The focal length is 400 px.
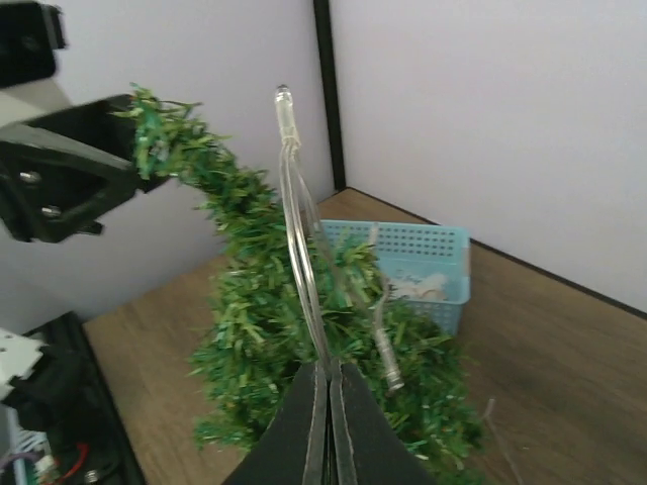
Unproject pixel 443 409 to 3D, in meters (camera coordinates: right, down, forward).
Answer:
(0.081, 0.111, 0.261)

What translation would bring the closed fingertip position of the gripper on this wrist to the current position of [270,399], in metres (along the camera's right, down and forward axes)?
(-0.031, 0.056, 0.130)

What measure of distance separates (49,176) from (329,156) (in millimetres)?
919

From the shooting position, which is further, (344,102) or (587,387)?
(344,102)

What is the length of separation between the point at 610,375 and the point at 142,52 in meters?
0.914

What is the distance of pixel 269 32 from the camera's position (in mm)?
847

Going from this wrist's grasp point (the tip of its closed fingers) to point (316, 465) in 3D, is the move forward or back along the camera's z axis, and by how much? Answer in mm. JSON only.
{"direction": "back", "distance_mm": 39}

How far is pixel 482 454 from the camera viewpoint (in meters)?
0.483

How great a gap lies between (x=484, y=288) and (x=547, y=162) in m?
0.241

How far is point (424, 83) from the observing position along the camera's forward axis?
782 millimetres

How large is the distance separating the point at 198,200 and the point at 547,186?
707 mm

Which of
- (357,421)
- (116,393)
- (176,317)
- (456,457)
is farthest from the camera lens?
(176,317)

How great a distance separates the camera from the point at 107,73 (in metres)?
0.682

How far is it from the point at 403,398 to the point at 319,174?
913 millimetres

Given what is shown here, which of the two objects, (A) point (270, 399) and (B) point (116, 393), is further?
(B) point (116, 393)

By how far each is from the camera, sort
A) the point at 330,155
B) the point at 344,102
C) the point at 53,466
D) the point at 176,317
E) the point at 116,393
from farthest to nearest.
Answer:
the point at 330,155
the point at 344,102
the point at 176,317
the point at 116,393
the point at 53,466

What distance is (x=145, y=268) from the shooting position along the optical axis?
87.3 cm

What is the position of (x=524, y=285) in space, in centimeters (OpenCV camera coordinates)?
(36.6, 7.8, 70.8)

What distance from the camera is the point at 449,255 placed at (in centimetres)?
76.7

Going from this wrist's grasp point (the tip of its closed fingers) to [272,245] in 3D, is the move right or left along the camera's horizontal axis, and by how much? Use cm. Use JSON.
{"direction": "left", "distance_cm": 2.6}

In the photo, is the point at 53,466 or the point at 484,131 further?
the point at 484,131

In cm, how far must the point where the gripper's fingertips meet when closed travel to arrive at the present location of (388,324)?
13.1

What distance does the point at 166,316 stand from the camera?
0.755 metres

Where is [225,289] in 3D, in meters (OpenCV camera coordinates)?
(-0.054, 0.027, 0.222)

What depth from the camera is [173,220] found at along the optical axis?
87.4 cm

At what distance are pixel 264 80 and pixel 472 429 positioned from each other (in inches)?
32.11

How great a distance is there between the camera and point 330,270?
20.2cm
